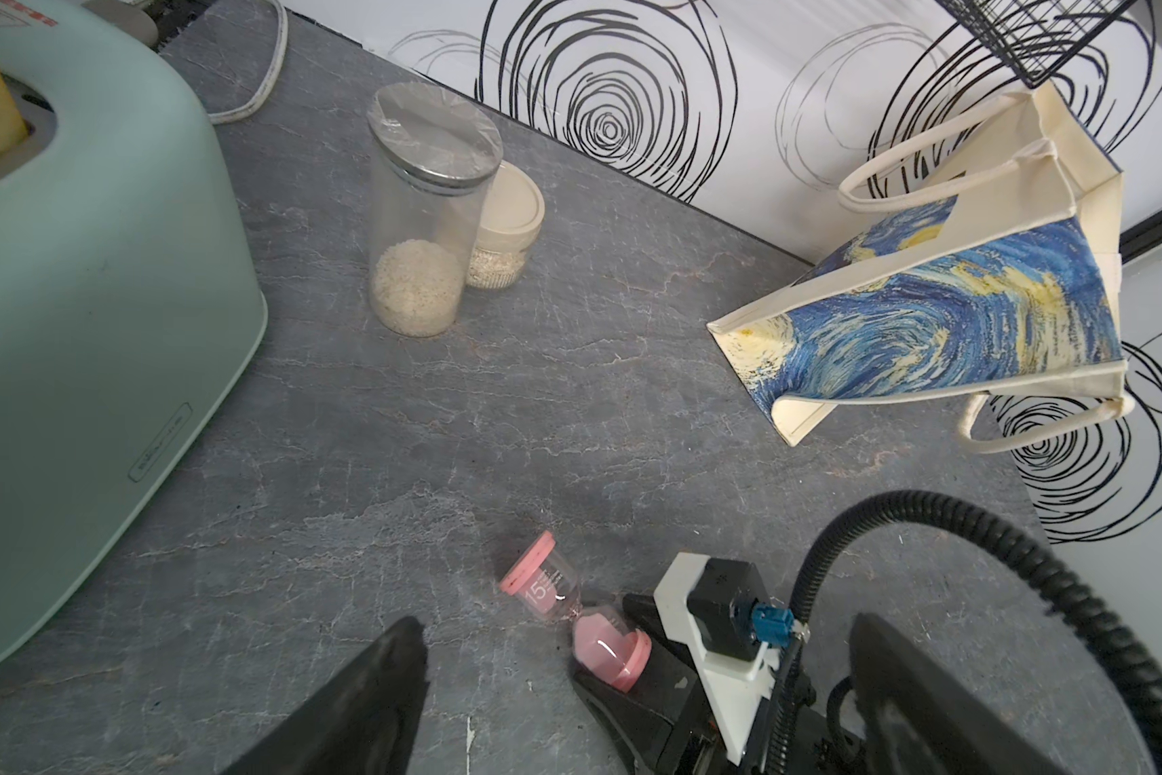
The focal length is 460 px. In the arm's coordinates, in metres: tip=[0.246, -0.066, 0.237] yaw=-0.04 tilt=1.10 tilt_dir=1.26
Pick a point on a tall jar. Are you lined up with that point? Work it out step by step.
Tall jar: pixel (439, 151)
Where the gripper would land, going straight down: (450, 661)
Error right in the image ≈ -0.075 m
Error up in the image ≈ 0.216 m
Image right, in the arm's axes = (cos(yaw), sin(yaw)) = (cos(-0.04), sin(-0.04)) = (0.999, -0.040)
Image up, in the arm's axes = (-sin(yaw), cos(yaw)) = (0.040, 0.999)
Move = error right × image right + error up × image up = -0.075 × (0.999, -0.040) + 0.216 × (0.040, 0.999) = (-0.066, 0.219) m
Goal = tip + move = (0.246, -0.066) + (-0.066, 0.219) = (0.180, 0.153) m
Length of the move = √((-0.066)² + 0.219²) = 0.229 m
Lined up (within 0.02 m)? 0.229 ≥ 0.02, so no
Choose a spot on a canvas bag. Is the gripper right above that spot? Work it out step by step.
Canvas bag: pixel (968, 298)
Where the gripper would land, going straight down: (450, 661)
Error right in the image ≈ 0.327 m
Error up in the image ≈ 0.241 m
Image right, in the arm's axes = (cos(yaw), sin(yaw)) = (cos(-0.04), sin(-0.04)) = (0.999, -0.040)
Image up, in the arm's axes = (-sin(yaw), cos(yaw)) = (0.040, 0.999)
Move = error right × image right + error up × image up = 0.327 × (0.999, -0.040) + 0.241 × (0.040, 0.999) = (0.336, 0.228) m
Goal = tip + move = (0.246, -0.066) + (0.336, 0.228) = (0.582, 0.162) m
Length of the move = √(0.336² + 0.228²) = 0.406 m
Lined up (within 0.02 m)? 0.406 ≥ 0.02, so no
